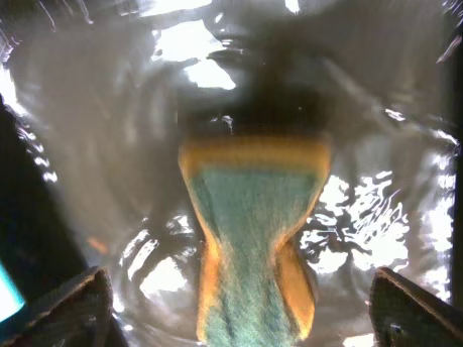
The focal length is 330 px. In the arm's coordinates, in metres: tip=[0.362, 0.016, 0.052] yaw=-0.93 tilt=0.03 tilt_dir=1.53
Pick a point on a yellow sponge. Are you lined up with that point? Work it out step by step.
Yellow sponge: pixel (252, 235)
Spot straight below the gripper: (241, 222)
Offset right in the picture: about 0.004 m
Offset up in the picture: about -0.006 m
Picture right, in the arm's axes = (cos(yaw), sin(yaw)) = (cos(-0.93), sin(-0.93)) = (0.598, -0.802)
Picture up, in the arm's axes = (-sin(yaw), cos(yaw)) = (0.802, 0.598)
Move = offset right * picture right + offset up * picture up = 0.004 * (0.598, -0.802) + (-0.006) * (0.802, 0.598) = (-0.002, -0.007) m
Target = tip + move = (0.362, 0.016) + (-0.002, -0.007) = (0.360, 0.009) m
Length of the move = sqrt((-0.002)^2 + (-0.007)^2) = 0.007 m
Lined up (within 0.02 m)? 0.007 < 0.02, so yes
